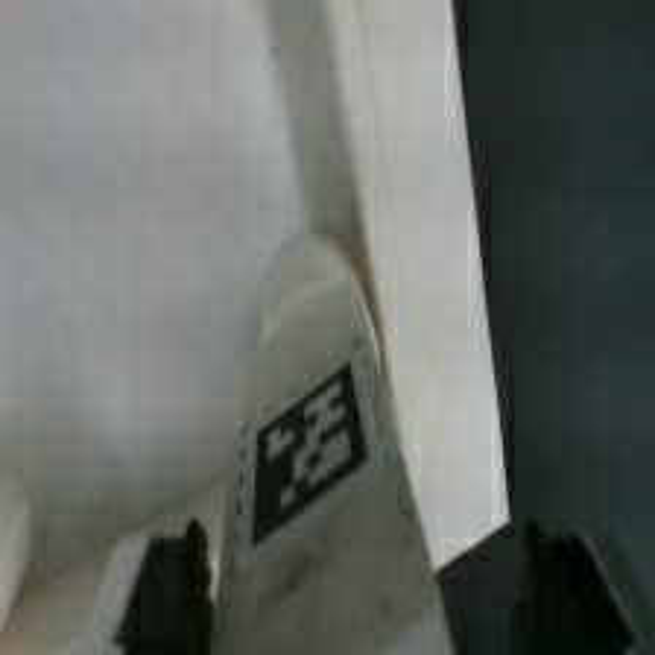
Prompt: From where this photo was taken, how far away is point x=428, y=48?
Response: Estimated at 109 mm.

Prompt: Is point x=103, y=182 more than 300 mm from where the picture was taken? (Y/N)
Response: N.

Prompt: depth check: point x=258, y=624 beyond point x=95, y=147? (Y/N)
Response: N.

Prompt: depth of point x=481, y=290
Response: Approximately 123 mm.

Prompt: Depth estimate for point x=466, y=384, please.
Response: Looks like 128 mm.

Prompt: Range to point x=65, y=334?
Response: I'd say 142 mm.

